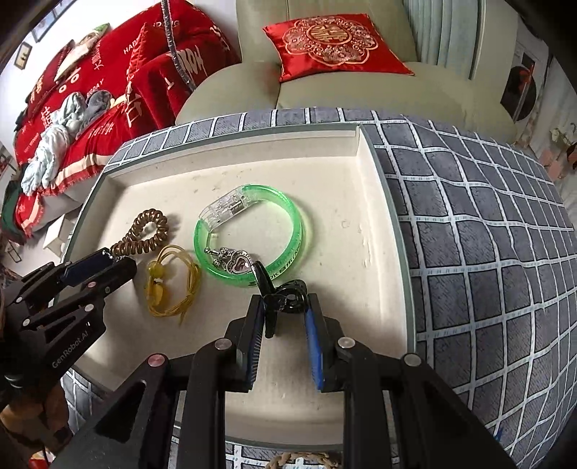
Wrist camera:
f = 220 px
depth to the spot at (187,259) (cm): 15
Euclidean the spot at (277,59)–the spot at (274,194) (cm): 82
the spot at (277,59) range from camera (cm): 62
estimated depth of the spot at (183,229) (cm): 17
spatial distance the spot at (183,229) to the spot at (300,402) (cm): 15
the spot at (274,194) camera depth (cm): 16
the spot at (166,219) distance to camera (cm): 17
